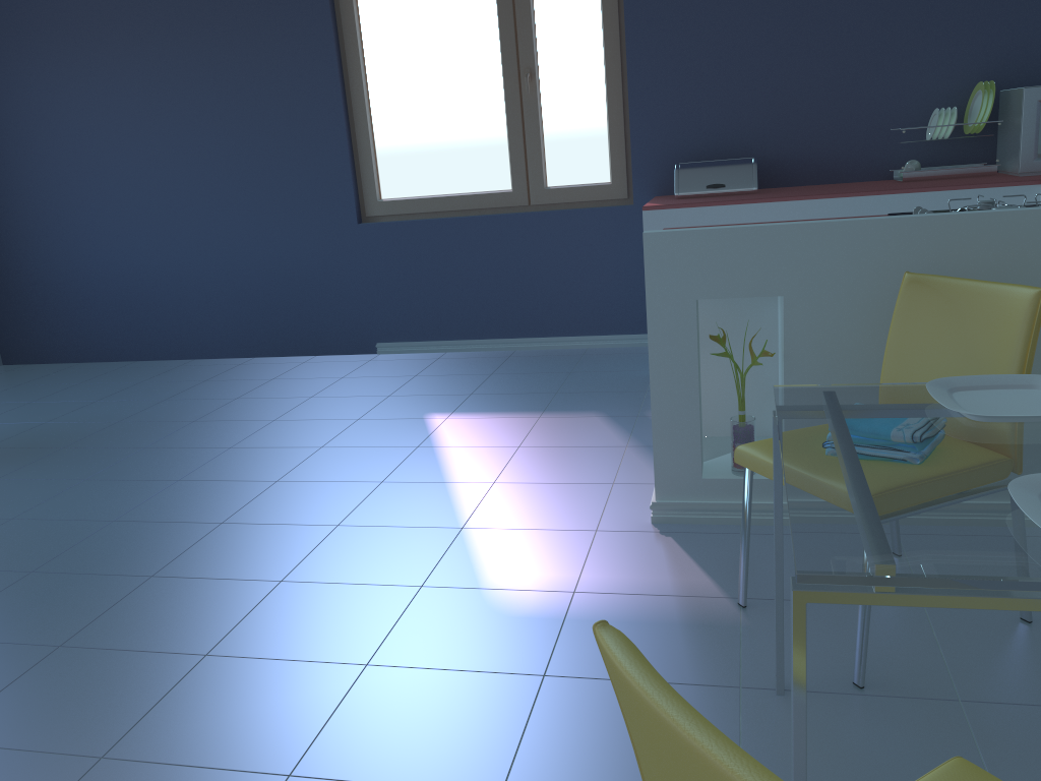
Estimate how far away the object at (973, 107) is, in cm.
388.1
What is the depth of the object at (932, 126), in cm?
392.6
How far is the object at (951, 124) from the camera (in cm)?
391.2
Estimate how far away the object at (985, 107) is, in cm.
387.3
